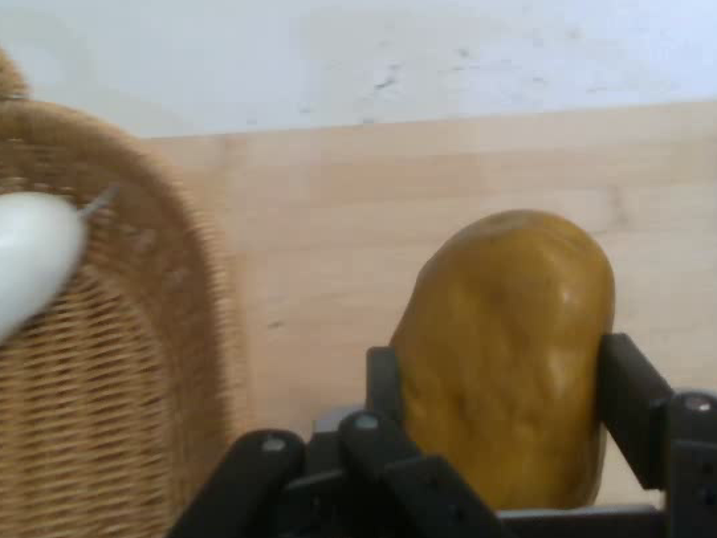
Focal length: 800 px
[INFO] lens-to-spot at pixel x=176, y=426 distance: 13.6 inches
[INFO] depth order the spot at pixel x=492, y=300 vs the basket located at x=89, y=384 - farther: the basket located at x=89, y=384
[INFO] camera depth of the spot at pixel x=628, y=289: 14.2 inches
